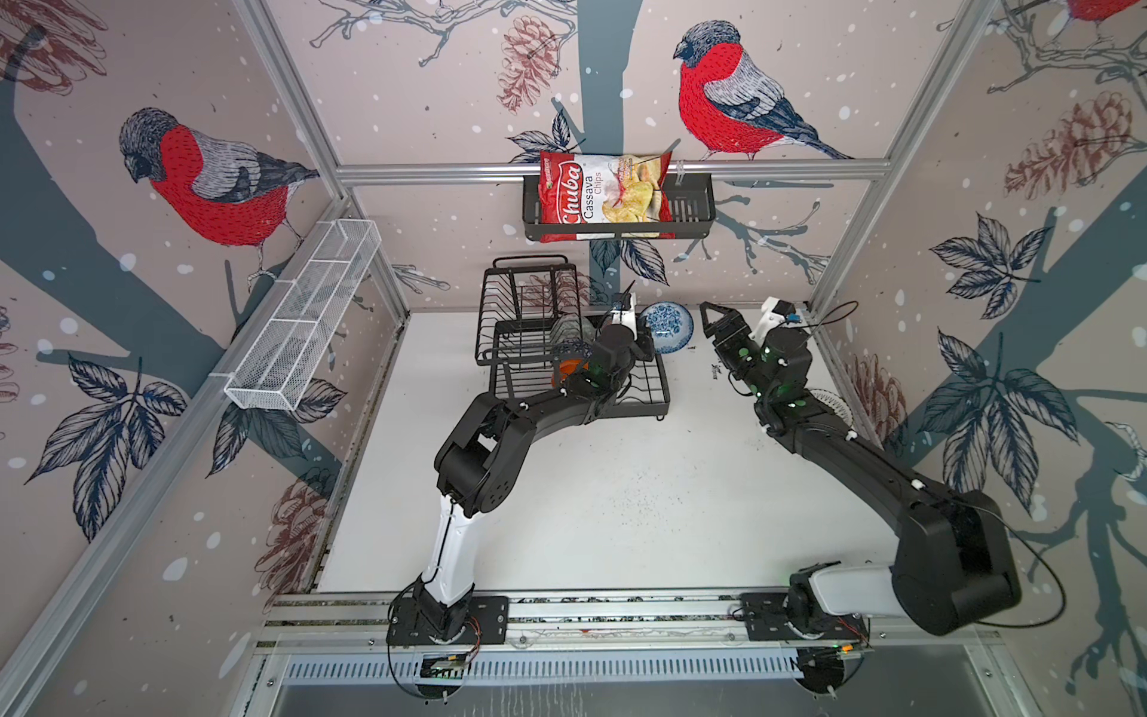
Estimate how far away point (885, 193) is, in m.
0.990
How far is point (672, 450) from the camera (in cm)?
95.5
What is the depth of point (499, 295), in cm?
93.5
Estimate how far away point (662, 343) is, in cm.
93.6
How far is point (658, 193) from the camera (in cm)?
90.2
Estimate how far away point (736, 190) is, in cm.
102.9
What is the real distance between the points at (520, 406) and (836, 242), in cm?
98.6
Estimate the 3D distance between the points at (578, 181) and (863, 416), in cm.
88.5
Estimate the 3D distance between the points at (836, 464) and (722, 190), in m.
0.701
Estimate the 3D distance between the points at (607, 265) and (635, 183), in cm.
33.1
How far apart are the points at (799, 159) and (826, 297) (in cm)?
44.6
